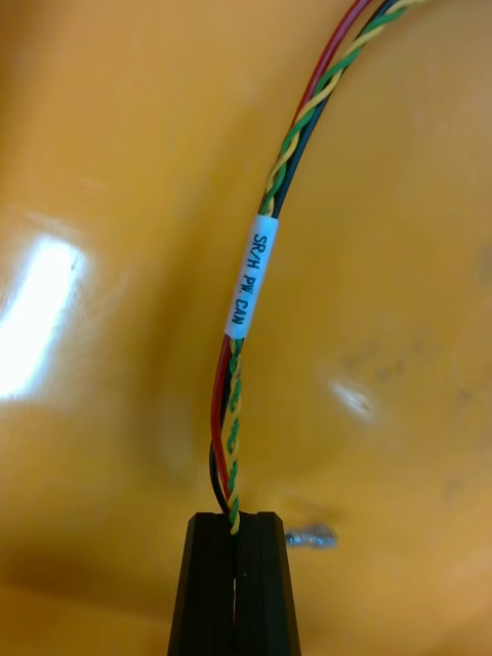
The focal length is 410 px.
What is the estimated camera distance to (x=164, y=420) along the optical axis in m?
0.11

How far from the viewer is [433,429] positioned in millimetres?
116

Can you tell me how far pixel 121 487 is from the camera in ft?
0.38

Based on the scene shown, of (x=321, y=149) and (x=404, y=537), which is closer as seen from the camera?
(x=321, y=149)

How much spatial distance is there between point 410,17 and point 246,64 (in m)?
0.03

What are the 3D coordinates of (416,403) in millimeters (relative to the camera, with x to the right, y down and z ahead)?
(49, 21, 111)

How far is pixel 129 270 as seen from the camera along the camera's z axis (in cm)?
8.8

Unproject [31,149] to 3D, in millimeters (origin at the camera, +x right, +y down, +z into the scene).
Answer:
(-39, -34, 76)

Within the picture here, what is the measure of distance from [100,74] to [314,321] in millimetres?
67

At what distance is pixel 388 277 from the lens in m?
0.09

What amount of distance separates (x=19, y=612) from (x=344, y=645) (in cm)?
12.7

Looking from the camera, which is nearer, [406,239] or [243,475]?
[406,239]

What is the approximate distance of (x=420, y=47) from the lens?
74mm

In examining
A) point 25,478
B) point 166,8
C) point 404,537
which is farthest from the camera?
point 404,537

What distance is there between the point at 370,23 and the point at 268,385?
79mm

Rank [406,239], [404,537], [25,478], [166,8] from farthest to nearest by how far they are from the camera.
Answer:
[404,537] > [25,478] > [406,239] > [166,8]

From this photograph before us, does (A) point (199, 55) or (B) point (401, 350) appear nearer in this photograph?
(A) point (199, 55)

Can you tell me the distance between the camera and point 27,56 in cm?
7.0

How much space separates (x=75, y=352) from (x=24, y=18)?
2.55 inches

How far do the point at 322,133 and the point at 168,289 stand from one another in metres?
0.04

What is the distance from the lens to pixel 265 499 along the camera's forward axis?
0.404ft

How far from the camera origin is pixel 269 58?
0.07 meters

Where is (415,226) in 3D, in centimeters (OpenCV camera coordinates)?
(3.9, -2.2, 8.9)
